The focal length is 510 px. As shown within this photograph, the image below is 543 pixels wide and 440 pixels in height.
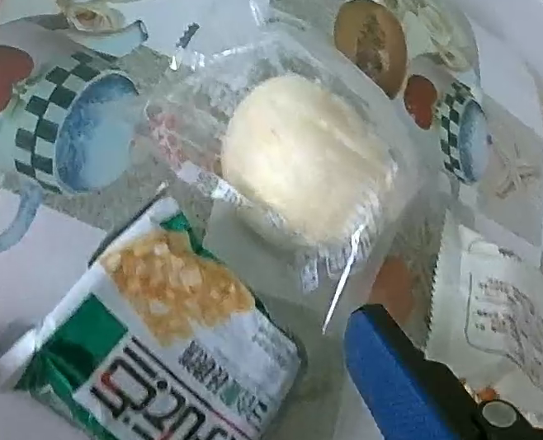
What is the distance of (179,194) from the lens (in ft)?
0.504

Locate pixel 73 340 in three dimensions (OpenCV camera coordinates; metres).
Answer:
(-0.040, 0.026, 0.099)

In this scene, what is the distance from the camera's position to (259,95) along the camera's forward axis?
125 mm

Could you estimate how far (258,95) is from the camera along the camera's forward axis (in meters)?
0.125

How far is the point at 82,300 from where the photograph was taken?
0.337ft

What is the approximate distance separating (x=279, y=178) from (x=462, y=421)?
76 millimetres

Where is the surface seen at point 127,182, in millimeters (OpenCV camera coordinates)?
(-42, -11, 146)

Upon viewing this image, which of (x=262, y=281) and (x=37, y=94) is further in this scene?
(x=262, y=281)

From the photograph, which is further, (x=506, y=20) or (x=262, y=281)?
(x=506, y=20)

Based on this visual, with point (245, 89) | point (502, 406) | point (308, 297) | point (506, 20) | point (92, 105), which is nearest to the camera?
point (502, 406)

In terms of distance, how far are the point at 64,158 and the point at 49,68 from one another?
3.1 centimetres

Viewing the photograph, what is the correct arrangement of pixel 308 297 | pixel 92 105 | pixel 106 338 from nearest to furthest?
1. pixel 106 338
2. pixel 92 105
3. pixel 308 297

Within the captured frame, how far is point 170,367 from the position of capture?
11.1 centimetres

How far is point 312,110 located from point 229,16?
7.5 cm

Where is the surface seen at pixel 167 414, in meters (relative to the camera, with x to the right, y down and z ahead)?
(-0.022, 0.044, 0.108)

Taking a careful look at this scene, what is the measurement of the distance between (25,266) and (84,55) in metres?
0.072

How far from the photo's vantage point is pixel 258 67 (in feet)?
0.422

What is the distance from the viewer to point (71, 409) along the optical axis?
97mm

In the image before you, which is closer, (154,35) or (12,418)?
(12,418)

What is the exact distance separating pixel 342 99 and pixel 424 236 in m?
0.091

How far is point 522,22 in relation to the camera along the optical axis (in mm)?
294

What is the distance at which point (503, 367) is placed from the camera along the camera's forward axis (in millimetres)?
149

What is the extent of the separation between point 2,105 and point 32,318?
0.064m
